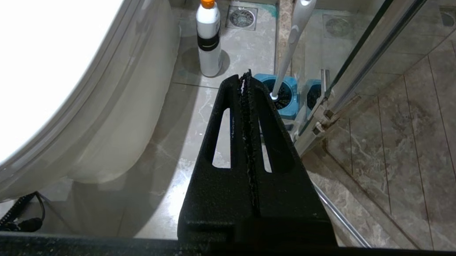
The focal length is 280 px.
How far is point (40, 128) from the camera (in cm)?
30.2
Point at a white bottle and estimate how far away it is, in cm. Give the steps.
Location: (209, 12)
Edge pixels: (197, 34), (219, 33)
Span in the image = √((219 − 197)² + (34 − 33)²) = 22 px
Actual span ≈ 5.4 cm
Distance from the camera = focal length × actual span ÷ span in the image = 280 × 5.4 ÷ 22 = 68.7 cm
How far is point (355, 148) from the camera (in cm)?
69.3
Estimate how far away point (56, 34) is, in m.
0.353
